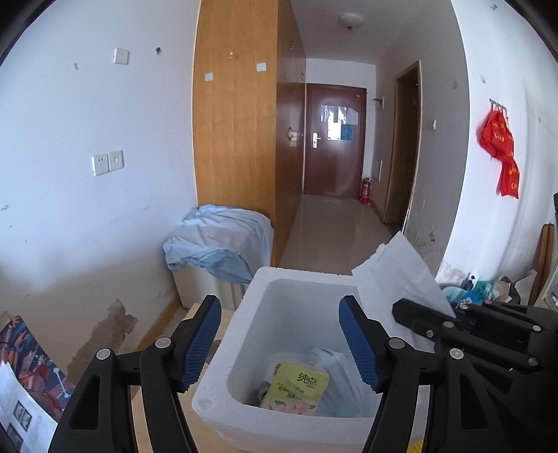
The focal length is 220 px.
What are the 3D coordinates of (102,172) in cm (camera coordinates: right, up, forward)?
(-73.1, 24.2, 68.7)

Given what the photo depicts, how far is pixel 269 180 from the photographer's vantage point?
1403 millimetres

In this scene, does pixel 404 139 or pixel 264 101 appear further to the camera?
pixel 404 139

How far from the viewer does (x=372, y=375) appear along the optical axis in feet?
0.212

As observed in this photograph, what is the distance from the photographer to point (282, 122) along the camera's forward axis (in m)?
1.470

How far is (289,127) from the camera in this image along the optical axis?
1799mm

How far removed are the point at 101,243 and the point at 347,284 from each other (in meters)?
0.958

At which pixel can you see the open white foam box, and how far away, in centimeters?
[248,303], 19.5 centimeters

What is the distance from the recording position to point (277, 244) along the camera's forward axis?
168.2 centimetres

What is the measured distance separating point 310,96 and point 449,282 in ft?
10.763

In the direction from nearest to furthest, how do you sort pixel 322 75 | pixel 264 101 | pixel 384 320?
pixel 384 320 < pixel 264 101 < pixel 322 75

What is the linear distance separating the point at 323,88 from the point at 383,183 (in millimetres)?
1855

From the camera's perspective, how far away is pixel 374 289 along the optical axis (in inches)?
5.92

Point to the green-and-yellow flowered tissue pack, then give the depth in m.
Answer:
(296, 388), 0.157 m

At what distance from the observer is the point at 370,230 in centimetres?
254.3

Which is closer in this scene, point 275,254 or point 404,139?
point 275,254

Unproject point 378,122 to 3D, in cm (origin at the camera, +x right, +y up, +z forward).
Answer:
(154.7, 165.4, 296.1)

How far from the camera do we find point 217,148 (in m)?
1.363

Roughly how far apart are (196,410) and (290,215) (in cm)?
221.7
